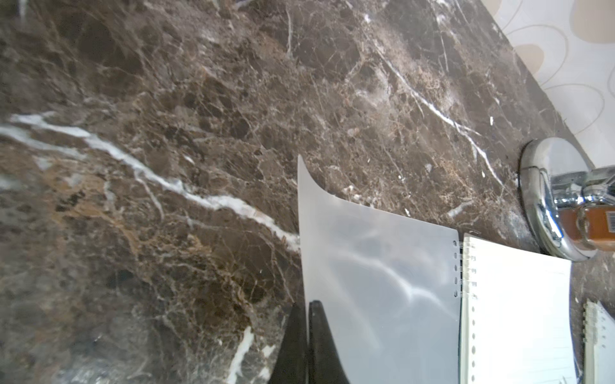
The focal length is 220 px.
Of point x=545, y=300 and point x=242, y=63, the more distant from the viewpoint is point x=545, y=300.
The nearer to the camera, of point x=239, y=270 and point x=340, y=272, is point x=239, y=270.
Point x=279, y=165 is at a depth of 14.0 centimetres.
